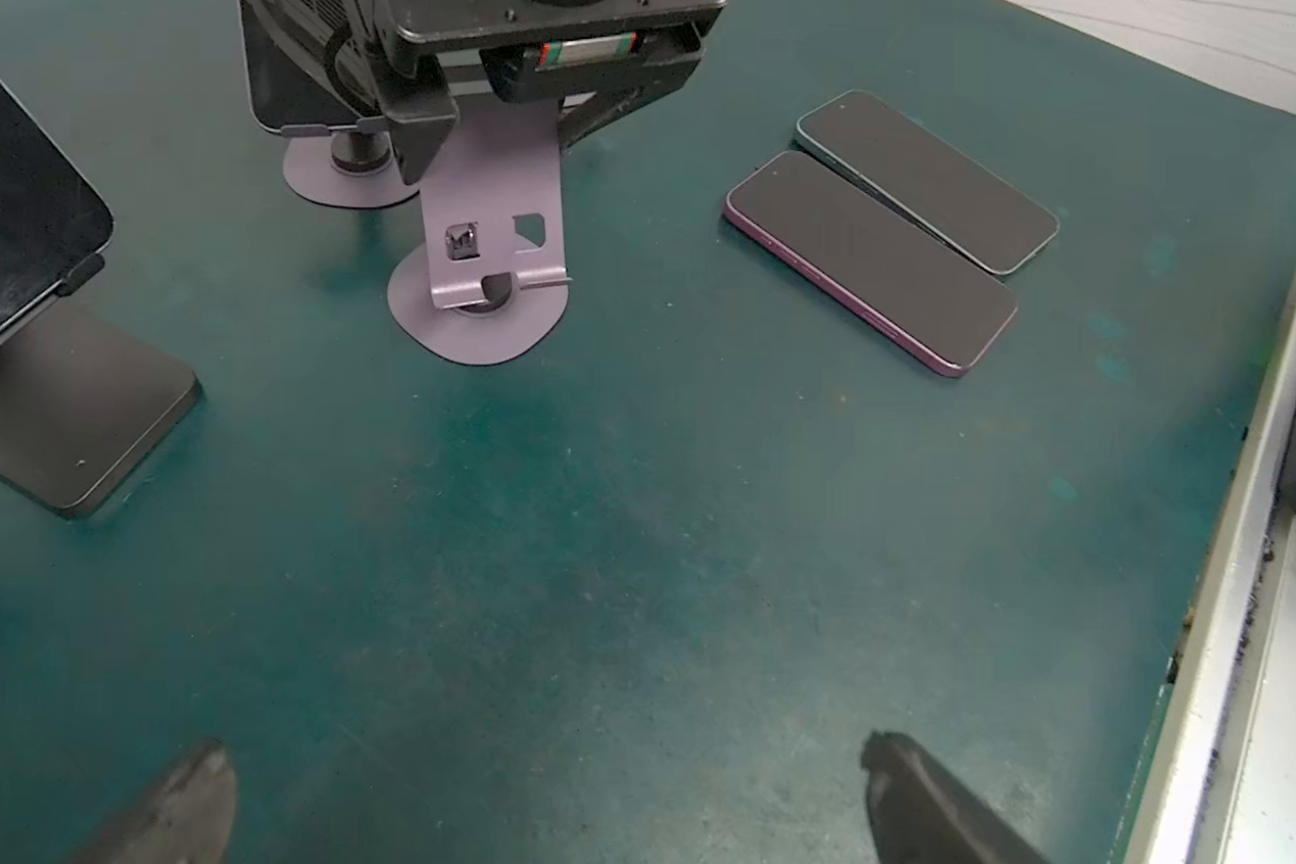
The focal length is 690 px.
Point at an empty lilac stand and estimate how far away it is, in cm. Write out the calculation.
Position in the image: (490, 225)
Endpoints: (420, 205), (565, 251)
Size in the image = sqrt((565 - 420)**2 + (251 - 205)**2) = 152 px
Physical size ~ 6.1 cm
Depth = focal length * physical size / size in the image = 690 * 6.1 / 152 = 27.7 cm
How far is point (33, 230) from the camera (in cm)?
24.0
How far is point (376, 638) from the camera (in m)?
0.242
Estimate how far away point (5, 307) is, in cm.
23.3
